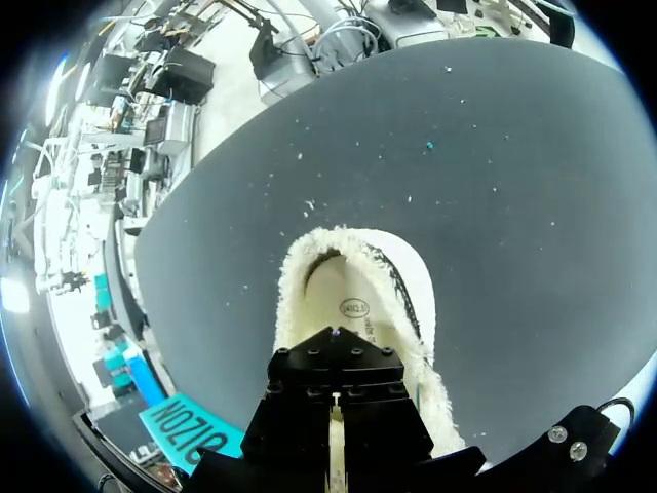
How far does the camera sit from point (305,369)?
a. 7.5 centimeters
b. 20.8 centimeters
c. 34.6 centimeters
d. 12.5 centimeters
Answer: a
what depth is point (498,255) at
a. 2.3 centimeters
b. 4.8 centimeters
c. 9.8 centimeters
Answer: c
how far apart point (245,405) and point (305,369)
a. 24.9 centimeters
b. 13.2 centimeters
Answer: a
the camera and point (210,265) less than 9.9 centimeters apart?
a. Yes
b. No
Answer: b
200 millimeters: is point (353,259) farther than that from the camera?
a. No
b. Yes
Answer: a
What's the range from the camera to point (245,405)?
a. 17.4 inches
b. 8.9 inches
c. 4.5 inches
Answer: b
